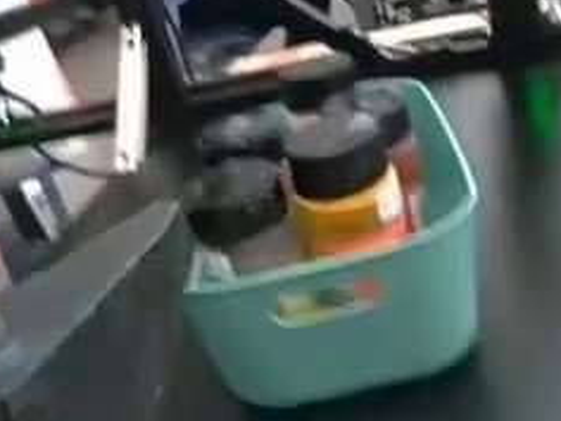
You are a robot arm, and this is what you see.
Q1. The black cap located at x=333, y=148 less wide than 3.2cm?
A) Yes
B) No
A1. B

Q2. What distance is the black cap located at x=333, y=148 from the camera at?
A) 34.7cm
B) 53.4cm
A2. A

